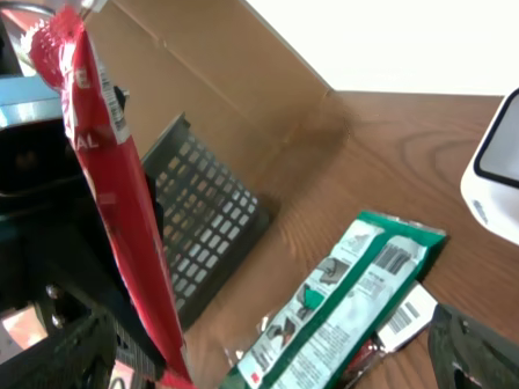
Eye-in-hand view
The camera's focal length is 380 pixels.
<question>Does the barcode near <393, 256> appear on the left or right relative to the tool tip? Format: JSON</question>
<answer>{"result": "right"}</answer>
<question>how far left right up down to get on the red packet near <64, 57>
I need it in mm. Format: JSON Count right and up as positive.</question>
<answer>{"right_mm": -58, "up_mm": 64}</answer>
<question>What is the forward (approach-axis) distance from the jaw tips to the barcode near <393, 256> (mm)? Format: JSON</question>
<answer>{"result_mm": 278}</answer>
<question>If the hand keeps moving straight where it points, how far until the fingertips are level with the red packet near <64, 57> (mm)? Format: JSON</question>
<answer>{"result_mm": 42}</answer>
